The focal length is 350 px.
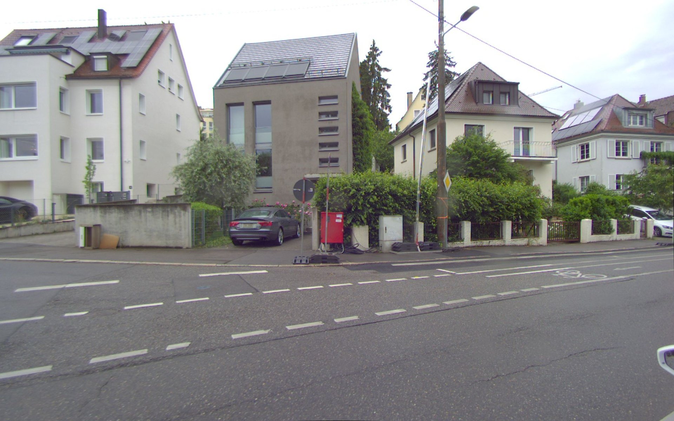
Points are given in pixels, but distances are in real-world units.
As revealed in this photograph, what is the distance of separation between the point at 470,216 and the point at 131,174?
2071 centimetres

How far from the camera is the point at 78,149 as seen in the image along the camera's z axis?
22.5 metres

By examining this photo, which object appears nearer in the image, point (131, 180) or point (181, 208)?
point (181, 208)

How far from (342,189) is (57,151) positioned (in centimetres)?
2041

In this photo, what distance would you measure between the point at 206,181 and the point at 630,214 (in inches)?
1071

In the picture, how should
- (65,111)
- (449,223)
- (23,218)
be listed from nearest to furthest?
(449,223) < (23,218) < (65,111)

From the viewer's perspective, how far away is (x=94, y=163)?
2242 centimetres

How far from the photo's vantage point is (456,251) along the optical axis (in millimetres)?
12033

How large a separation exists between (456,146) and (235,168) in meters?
12.8

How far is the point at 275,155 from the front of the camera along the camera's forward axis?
19414 millimetres

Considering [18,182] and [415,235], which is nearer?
[415,235]

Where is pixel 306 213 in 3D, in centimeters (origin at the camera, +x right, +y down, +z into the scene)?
(-165, 4, 1745)

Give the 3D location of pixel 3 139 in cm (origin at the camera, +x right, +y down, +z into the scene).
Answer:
(-2135, -449, 2196)

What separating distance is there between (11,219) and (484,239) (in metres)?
20.6

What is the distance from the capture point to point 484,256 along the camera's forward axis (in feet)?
35.9

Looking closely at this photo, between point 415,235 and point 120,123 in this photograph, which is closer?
point 415,235

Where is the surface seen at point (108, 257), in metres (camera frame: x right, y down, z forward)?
(-6.17, 1.15, 9.22)

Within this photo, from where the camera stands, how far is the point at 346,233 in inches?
519

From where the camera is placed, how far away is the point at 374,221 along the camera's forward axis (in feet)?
44.9

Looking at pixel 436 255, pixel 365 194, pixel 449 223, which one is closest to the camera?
pixel 436 255

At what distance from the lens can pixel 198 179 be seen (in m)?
15.1

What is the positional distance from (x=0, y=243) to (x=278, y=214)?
31.6ft

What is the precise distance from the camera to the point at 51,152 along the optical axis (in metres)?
21.1
